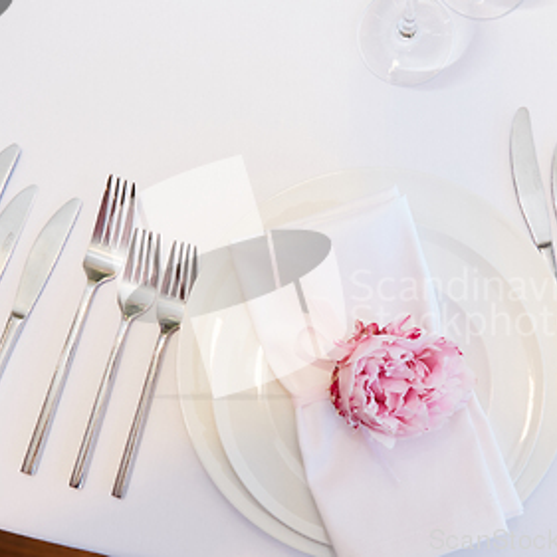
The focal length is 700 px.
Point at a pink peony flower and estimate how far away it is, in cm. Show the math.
Pixel: (399, 381)
Opposite edges: (332, 377), (472, 385)
Size in the image = sqrt((472 - 332)^2 + (385 - 377)^2) = 140 px
True size: about 8.5 cm
Distance = focal length * true size / size in the image = 700 * 8.5 / 140 = 42.5 cm
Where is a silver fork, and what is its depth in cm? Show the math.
Pixel: (96, 274)
Opposite edges: (28, 472), (123, 183)
Size in the image = sqrt((123 - 28)^2 + (472 - 183)^2) = 304 px
True size: about 22.4 cm
Distance = focal length * true size / size in the image = 700 * 22.4 / 304 = 51.6 cm
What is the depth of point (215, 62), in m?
0.56
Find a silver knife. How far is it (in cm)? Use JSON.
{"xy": [542, 226], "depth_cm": 53.6}
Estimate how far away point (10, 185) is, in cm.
52.9
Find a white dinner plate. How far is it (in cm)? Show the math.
Pixel: (500, 357)
Opposite edges: (211, 472), (544, 266)
Size in the image = sqrt((544 - 211)^2 + (472 - 266)^2) = 392 px
True size: about 27.2 cm
Distance = focal length * true size / size in the image = 700 * 27.2 / 392 = 48.6 cm
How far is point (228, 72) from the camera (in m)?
0.56
